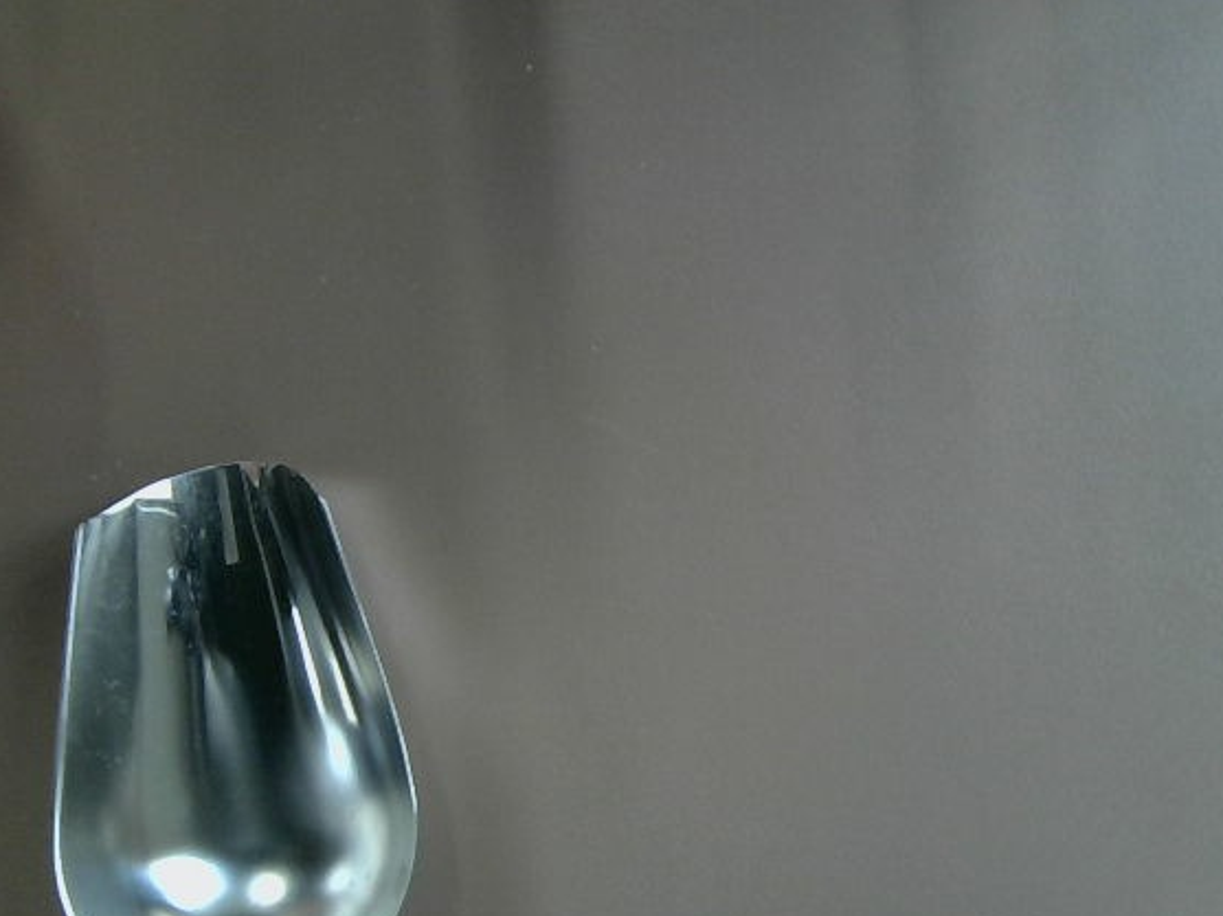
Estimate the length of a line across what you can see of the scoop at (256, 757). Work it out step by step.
Physical size ≈ 9.4 cm
Edges: (55, 757), (407, 757)
Size in pixels = 407 - 55 = 352 px
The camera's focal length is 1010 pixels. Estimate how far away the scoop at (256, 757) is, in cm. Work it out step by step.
Depth = focal length · physical size / size in pixels = 1010 · 9.4 / 352 = 27.0 cm
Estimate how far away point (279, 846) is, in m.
0.278
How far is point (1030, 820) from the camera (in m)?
0.307
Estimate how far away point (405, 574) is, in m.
0.298
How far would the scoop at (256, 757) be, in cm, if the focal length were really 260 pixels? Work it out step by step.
Depth = focal length · physical size / size in pixels = 260 · 9.4 / 352 = 6.9 cm
